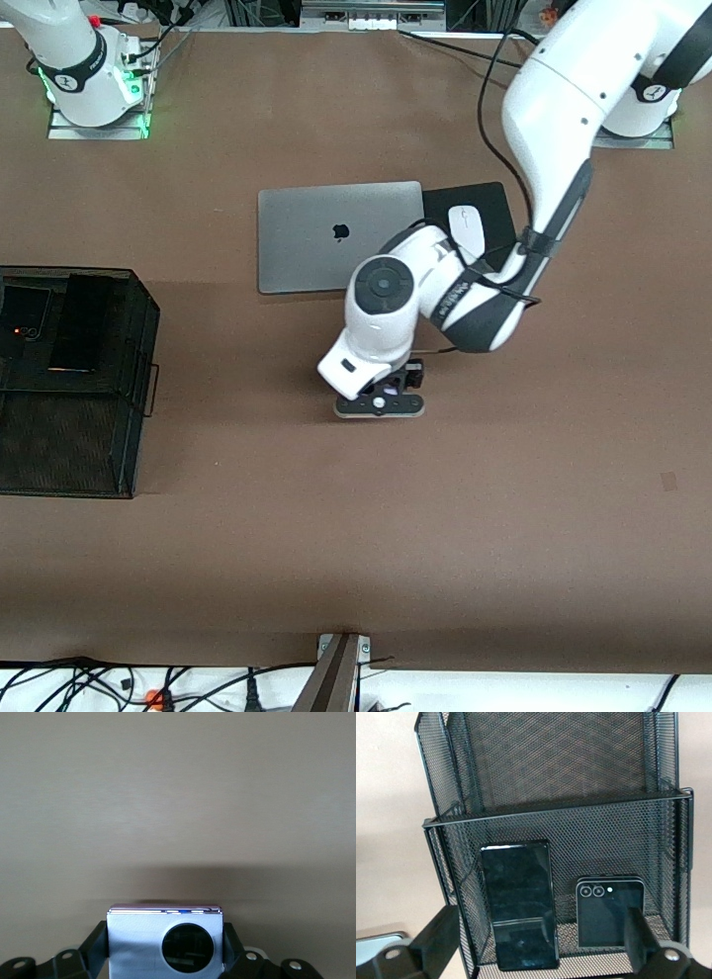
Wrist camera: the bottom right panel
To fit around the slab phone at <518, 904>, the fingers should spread seven centimetres.
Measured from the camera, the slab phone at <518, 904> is thirty-two centimetres away.
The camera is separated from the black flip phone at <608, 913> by thirty centimetres.
